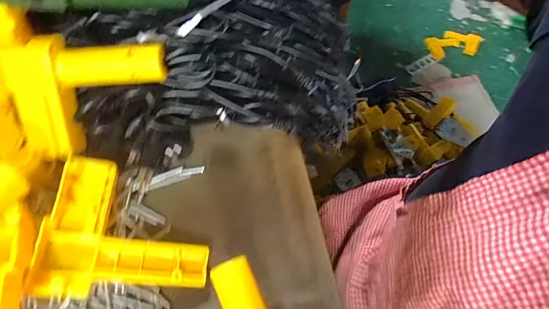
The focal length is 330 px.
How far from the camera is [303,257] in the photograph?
33.3 cm

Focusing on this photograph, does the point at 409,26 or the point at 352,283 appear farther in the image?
the point at 409,26

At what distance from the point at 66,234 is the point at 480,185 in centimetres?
34.1

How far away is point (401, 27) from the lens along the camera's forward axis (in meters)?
1.585

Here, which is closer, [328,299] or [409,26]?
[328,299]

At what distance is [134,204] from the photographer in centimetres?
34.6

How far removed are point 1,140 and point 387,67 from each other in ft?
4.602

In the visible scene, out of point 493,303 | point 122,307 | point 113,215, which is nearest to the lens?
point 493,303

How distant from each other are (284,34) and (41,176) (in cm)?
32.1

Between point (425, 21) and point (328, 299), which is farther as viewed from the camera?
point (425, 21)

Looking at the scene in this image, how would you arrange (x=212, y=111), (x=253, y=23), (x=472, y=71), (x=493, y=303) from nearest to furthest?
(x=493, y=303), (x=212, y=111), (x=253, y=23), (x=472, y=71)

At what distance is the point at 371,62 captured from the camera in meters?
1.434

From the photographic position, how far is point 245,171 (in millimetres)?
370

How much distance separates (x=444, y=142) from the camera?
3.523 feet

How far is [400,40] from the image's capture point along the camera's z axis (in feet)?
5.073

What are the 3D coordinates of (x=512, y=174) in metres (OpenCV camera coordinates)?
(0.149, 0.013, 0.206)

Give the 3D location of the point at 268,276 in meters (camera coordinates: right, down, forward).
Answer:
(-0.006, 0.119, 0.321)

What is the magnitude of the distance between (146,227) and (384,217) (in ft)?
0.965

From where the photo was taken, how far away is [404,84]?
1440 mm

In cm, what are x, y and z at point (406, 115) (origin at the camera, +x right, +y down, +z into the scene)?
(48.8, -14.4, 122.0)

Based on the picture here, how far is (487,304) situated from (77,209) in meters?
0.337

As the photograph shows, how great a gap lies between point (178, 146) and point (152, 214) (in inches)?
3.04

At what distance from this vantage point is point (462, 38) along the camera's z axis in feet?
4.993
